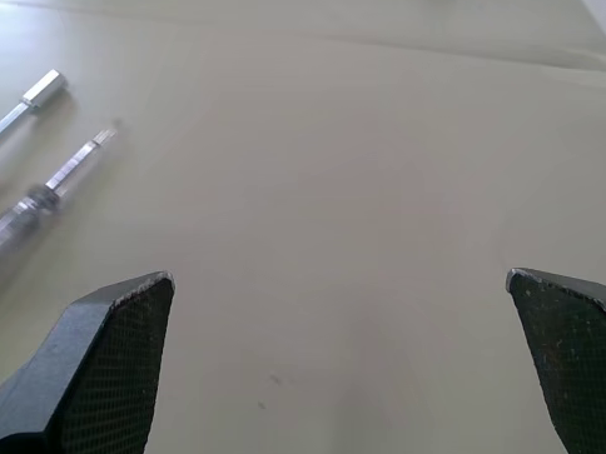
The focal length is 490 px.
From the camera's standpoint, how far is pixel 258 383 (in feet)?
0.46

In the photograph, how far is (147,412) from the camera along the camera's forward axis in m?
0.08

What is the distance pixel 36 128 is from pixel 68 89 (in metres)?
0.04

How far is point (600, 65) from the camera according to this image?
0.34 meters

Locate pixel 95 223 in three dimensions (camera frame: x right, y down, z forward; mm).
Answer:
(-82, -1, 194)

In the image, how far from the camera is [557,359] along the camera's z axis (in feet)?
0.27

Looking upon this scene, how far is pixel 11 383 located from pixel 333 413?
0.10 meters

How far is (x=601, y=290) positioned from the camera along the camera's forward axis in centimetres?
7.8

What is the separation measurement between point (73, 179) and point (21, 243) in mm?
39

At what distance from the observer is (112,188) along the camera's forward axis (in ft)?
0.69

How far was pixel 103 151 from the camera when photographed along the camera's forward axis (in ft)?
0.74

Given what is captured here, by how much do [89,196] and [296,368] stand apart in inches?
4.65

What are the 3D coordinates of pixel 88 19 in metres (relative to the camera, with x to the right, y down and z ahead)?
(-0.142, -0.137, 0.326)

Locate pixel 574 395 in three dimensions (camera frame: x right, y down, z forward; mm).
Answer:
(44, 28, 78)

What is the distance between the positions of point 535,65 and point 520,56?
0.01 m

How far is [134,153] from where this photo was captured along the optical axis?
0.23 metres

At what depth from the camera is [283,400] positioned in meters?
0.14

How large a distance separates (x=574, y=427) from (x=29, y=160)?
224 mm
